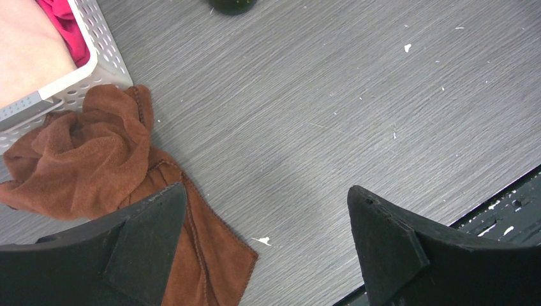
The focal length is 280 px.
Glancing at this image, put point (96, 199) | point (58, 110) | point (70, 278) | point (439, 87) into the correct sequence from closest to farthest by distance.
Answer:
point (70, 278) < point (96, 199) < point (58, 110) < point (439, 87)

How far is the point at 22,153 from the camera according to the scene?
0.291 m

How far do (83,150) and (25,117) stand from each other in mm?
83

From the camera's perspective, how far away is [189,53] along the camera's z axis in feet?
1.106

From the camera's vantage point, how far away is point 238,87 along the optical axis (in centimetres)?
33.0

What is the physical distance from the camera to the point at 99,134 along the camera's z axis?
0.282 meters

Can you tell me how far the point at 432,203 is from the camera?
11.97 inches

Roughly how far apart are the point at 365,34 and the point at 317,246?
0.835ft

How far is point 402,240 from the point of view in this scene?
0.084 meters

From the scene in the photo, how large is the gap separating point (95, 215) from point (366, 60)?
1.128 ft

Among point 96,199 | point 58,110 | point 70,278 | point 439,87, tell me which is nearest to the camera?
point 70,278

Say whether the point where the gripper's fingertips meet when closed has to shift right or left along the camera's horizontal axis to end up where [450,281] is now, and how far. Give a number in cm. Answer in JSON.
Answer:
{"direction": "right", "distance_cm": 4.3}

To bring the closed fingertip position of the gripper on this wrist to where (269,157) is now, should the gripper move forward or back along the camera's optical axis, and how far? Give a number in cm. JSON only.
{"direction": "forward", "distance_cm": 17.0}

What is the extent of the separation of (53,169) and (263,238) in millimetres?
225

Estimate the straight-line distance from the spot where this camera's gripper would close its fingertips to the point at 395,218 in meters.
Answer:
0.073

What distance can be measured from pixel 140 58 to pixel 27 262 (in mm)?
339

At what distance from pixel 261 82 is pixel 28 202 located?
26.9 centimetres

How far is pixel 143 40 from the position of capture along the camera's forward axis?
0.342 meters

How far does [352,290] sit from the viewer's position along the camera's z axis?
301 mm

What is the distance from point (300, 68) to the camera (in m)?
0.327

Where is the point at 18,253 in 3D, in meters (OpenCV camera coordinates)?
(-0.048, 0.019, 0.052)

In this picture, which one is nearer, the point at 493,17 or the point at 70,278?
the point at 70,278

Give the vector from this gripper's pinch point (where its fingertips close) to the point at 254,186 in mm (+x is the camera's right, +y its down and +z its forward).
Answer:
(-15, 19, 168)

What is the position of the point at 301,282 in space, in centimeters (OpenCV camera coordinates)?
(3.5, 14.2, 30.5)

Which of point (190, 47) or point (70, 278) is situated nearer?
point (70, 278)

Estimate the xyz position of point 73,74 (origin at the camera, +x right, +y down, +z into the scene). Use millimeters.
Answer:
(-183, -75, 253)
